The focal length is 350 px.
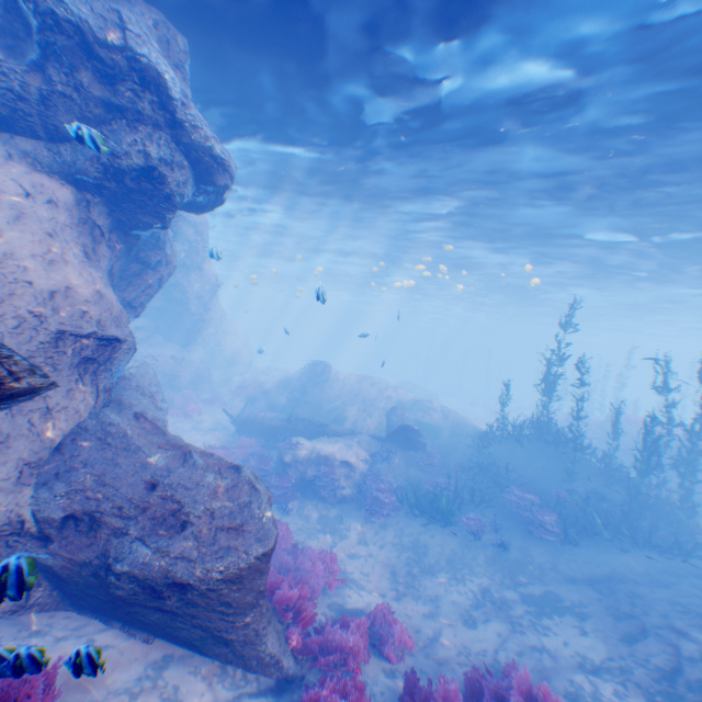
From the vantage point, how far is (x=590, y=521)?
12.5 m

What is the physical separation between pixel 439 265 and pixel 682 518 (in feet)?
63.8

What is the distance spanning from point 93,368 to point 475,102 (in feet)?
38.6

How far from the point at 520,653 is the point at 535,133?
547 inches

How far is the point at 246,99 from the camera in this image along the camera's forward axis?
36.7 feet

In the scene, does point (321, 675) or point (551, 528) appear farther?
point (551, 528)

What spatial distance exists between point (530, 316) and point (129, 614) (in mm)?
53484

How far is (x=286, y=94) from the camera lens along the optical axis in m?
10.7

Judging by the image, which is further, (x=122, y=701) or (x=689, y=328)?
(x=689, y=328)

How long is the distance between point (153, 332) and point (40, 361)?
1964 centimetres

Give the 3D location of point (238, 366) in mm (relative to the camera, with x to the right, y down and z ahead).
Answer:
(-10951, 1549, 34188)

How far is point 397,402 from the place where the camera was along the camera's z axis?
2302 centimetres

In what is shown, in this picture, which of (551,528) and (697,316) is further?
(697,316)

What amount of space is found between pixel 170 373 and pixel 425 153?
19649 mm

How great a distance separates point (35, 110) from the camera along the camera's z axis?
7.10 metres

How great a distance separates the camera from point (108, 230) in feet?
28.5

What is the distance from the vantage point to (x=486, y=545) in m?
12.2

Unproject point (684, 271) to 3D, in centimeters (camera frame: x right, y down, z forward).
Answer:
(2058, -490, 2162)

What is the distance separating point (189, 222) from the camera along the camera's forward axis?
2205 cm

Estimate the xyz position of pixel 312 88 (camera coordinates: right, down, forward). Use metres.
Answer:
(-1.14, -7.69, 10.27)

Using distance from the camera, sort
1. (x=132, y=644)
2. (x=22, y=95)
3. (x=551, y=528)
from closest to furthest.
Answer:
(x=132, y=644) < (x=22, y=95) < (x=551, y=528)

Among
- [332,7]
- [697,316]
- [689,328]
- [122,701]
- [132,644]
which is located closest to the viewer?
[122,701]

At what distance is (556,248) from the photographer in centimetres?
2075
